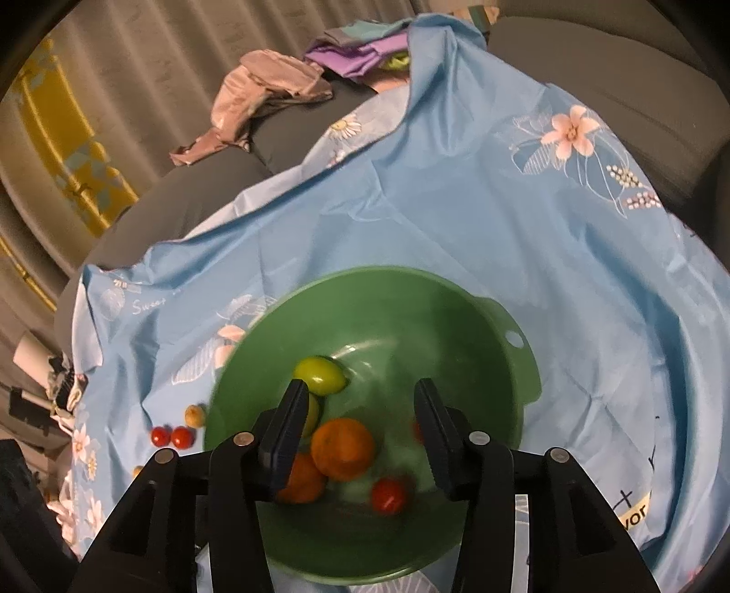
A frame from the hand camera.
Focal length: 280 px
<question>How far apart are the tomato at (388, 494) and the sofa at (183, 214) in real space, point to point, in cm?</question>
<answer>57.0cm</answer>
<question>Compare the point at (367, 364) with the tomato at (388, 494): which one is closer to the camera?</question>
<answer>the tomato at (388, 494)</answer>
<question>Which one is closer up, the cloth at (456, 205) or the sofa at (183, 214)?</question>
<answer>the cloth</answer>
<question>What's the depth of the point at (151, 385) in this frame, in cm?</question>
<answer>31.6cm</answer>
<question>What's the distance from my viewpoint to the point at (275, 291), in cm?</question>
<answer>34.3cm</answer>
<question>Give the depth of the point at (510, 251) relative to the camera. Give it in cm.</question>
<answer>26.5cm</answer>
<question>Check if the point at (303, 510) is closer to camera than the point at (284, 418). True or false?</question>
<answer>false</answer>
<question>What's the depth of the point at (186, 111) in this frame, in cm?</question>
<answer>59.4cm</answer>
